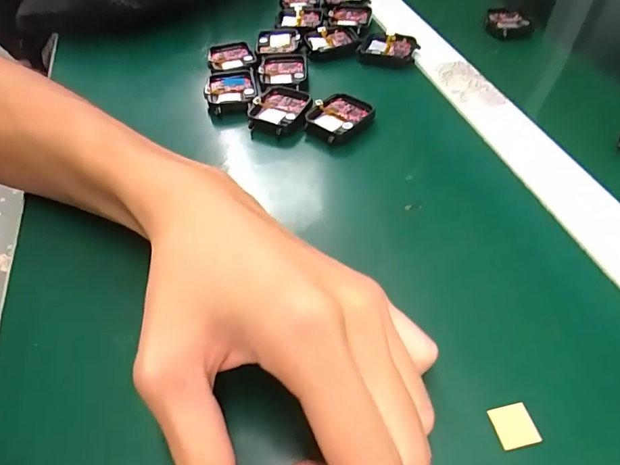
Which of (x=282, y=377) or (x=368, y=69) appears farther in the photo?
(x=368, y=69)

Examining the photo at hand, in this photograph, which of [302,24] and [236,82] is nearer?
[236,82]

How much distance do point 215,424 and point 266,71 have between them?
272 millimetres

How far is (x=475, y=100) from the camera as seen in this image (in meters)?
0.32

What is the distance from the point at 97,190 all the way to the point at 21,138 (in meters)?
0.06

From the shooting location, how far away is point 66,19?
388mm

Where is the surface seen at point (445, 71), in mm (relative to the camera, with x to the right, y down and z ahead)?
(108, -128, 342)

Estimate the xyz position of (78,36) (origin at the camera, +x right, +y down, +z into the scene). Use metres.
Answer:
(-0.224, -0.190, 0.417)

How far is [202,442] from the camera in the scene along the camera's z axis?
145 millimetres

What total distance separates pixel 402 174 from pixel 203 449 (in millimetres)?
190

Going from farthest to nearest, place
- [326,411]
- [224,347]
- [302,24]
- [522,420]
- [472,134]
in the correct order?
[302,24] > [472,134] > [522,420] > [224,347] > [326,411]

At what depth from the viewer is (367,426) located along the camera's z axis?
0.12m

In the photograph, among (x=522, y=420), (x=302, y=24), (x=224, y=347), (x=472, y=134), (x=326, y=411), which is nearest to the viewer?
(x=326, y=411)

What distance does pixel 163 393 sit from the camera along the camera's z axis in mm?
147

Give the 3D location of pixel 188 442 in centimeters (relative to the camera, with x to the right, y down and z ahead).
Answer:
(-4.0, 7.0, 14.4)

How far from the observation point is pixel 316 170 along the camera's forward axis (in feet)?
0.94

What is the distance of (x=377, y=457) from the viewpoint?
0.12 m

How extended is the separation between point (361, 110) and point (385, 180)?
6.4 cm

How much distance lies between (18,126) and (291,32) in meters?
0.23

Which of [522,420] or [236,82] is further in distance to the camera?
[236,82]

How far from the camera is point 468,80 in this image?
13.13 inches

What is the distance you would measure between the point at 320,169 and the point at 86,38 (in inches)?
11.76

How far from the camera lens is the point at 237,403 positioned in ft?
0.59
